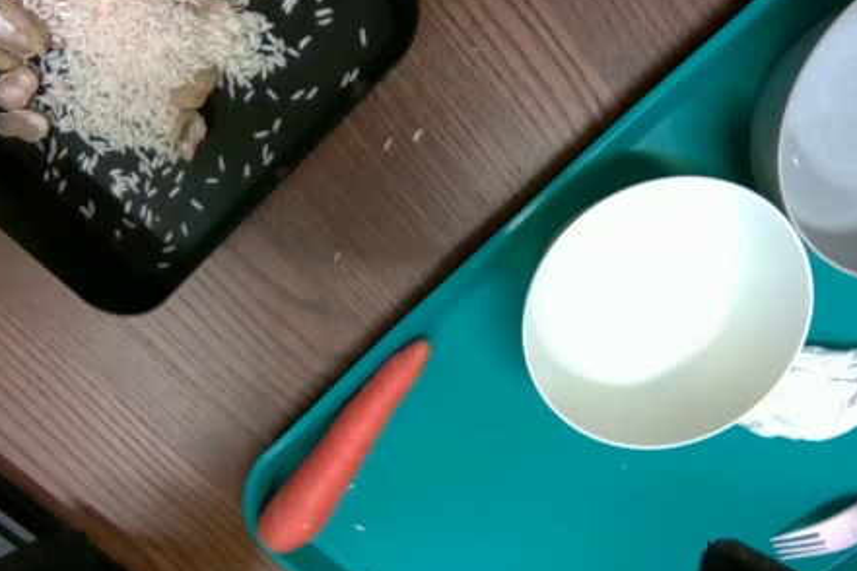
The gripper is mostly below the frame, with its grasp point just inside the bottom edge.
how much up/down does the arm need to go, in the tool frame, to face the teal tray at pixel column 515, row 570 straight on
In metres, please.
0.208 down
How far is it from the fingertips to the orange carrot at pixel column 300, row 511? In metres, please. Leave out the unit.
0.232
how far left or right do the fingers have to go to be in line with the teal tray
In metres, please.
0.067 right
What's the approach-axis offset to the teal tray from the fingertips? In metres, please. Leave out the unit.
0.198
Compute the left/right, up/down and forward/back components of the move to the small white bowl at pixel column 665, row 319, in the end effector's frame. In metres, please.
0.128 right, 0.052 down and 0.205 forward
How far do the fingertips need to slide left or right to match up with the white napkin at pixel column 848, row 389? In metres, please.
0.221 right
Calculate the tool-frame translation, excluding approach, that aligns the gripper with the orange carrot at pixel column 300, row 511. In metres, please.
0.049 left and 0.144 down
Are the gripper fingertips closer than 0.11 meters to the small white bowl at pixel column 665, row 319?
no
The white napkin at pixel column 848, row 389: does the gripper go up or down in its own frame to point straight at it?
down
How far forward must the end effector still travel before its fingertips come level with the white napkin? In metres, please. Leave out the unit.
0.196
